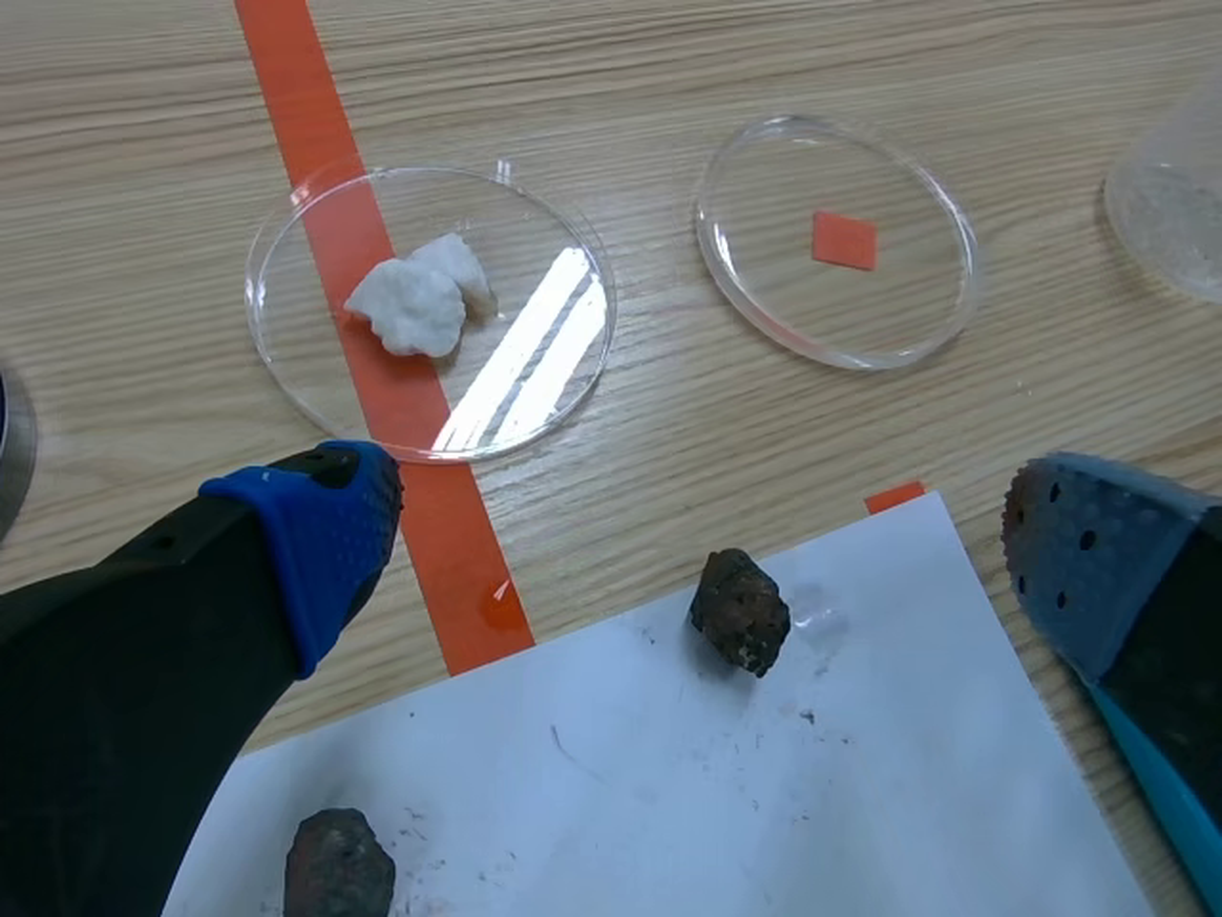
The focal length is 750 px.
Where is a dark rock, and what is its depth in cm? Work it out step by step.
Position in the image: (739, 612)
Edge pixels: (701, 573), (778, 650)
Apparent span = √((778 - 701)² + (650 - 573)²) = 109 px
Actual span ≈ 2.4 cm
Depth = focal length · actual span / apparent span = 750 · 2.4 / 109 = 16.5 cm
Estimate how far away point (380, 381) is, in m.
0.188
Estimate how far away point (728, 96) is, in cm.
25.4
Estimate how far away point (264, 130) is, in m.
0.209
